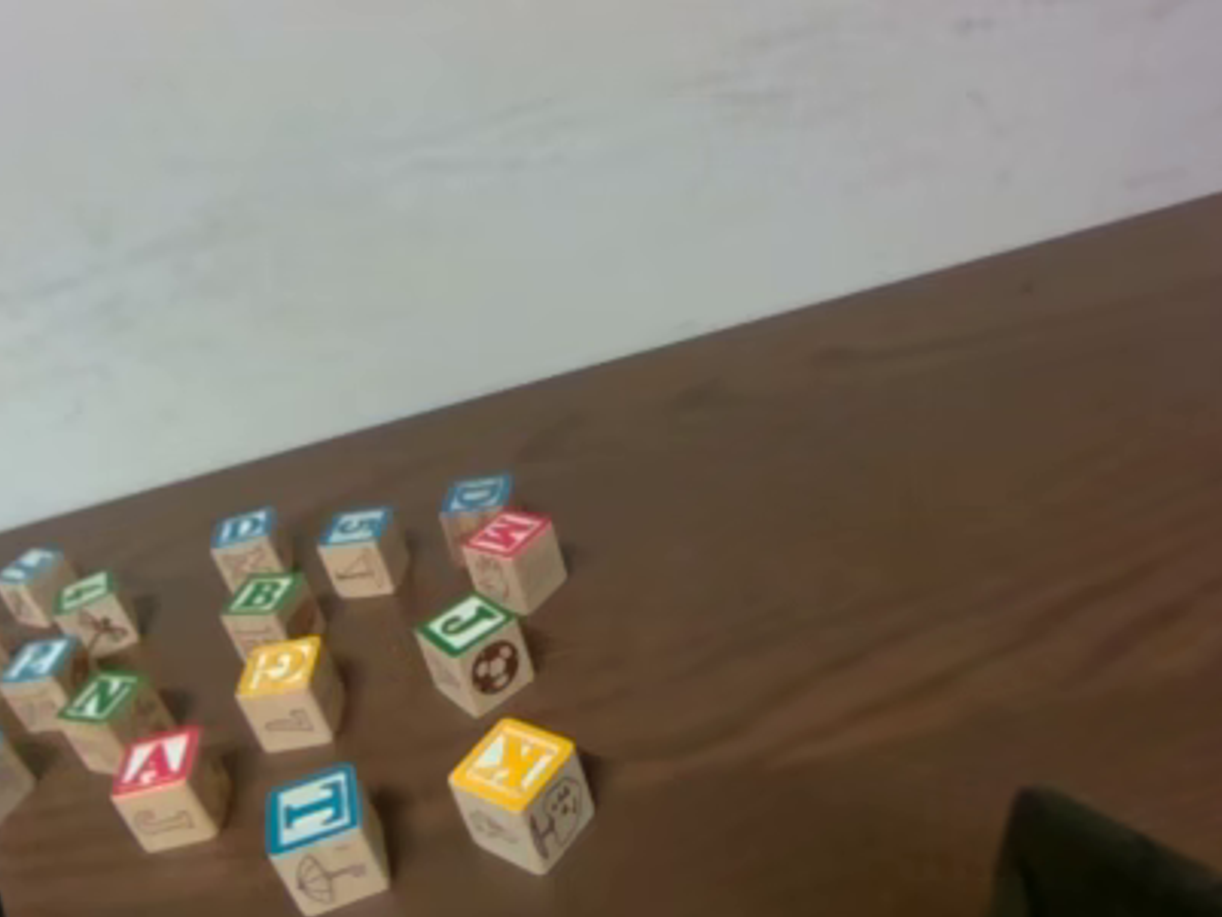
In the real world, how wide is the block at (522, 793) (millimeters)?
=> About 42 millimeters.
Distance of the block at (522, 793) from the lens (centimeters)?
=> About 29.1 centimeters.
